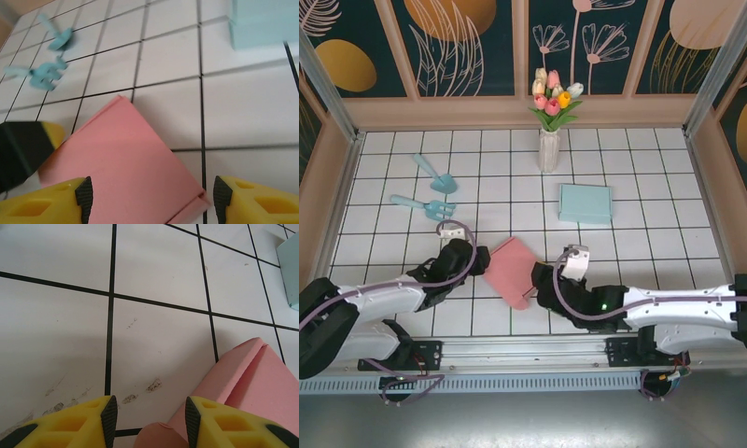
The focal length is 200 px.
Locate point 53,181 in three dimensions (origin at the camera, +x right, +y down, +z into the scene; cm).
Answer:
(-10.6, 7.7, 22.0)

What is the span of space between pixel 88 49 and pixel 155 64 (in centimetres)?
17.4

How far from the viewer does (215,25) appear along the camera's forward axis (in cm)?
29.7

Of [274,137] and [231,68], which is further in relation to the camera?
[231,68]

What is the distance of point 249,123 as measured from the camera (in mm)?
209

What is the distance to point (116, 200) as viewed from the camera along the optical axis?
18.4 cm

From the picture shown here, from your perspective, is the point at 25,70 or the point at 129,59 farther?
the point at 25,70

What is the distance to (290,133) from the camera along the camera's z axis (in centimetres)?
19.0

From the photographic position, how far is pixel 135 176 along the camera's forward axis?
18.8 centimetres

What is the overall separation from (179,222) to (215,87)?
157mm

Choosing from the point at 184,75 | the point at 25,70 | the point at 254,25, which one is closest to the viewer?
the point at 254,25

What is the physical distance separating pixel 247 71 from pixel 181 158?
0.427 ft

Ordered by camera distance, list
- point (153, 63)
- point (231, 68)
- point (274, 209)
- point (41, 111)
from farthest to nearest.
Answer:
point (41, 111)
point (153, 63)
point (231, 68)
point (274, 209)

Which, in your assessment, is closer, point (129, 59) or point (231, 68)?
point (231, 68)

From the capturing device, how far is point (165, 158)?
18.5 cm

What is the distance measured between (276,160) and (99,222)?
173 millimetres

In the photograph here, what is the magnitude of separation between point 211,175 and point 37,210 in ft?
0.549

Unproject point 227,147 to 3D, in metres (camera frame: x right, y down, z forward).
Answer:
(0.080, 0.037, 0.207)

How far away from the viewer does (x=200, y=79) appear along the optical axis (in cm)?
26.1

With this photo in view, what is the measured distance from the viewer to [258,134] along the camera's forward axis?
0.659ft

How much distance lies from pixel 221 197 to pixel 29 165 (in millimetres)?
185

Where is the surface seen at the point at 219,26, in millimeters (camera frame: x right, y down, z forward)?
(102, -124, 291)

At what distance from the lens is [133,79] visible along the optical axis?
12.26 inches
